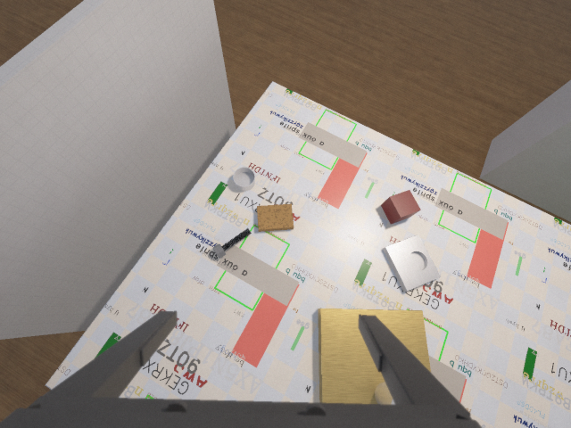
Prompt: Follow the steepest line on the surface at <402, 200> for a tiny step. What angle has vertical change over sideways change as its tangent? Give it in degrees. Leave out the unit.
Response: 0

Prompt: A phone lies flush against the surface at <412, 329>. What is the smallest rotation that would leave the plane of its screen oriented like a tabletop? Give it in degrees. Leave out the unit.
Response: 0

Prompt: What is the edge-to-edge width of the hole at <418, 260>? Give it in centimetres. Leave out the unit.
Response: 3.2

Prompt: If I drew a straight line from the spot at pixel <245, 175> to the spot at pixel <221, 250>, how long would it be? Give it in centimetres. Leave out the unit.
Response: 14.2

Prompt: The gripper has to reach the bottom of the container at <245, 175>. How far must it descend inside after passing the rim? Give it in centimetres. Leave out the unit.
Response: 1.5

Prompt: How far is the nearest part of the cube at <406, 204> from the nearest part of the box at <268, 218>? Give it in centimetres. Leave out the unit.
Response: 16.0

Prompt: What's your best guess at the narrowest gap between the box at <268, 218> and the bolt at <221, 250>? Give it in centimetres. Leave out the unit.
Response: 1.2

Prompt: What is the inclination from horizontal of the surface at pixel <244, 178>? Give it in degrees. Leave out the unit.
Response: 0

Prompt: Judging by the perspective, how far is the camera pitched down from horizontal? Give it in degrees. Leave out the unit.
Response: 70

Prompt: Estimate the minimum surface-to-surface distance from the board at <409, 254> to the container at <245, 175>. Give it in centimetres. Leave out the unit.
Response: 24.4

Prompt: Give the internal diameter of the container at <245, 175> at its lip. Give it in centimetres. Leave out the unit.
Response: 3.5

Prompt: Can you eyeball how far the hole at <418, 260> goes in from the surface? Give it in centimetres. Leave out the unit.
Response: 0.8

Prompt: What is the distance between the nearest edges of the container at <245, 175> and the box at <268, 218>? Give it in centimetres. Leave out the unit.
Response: 3.6

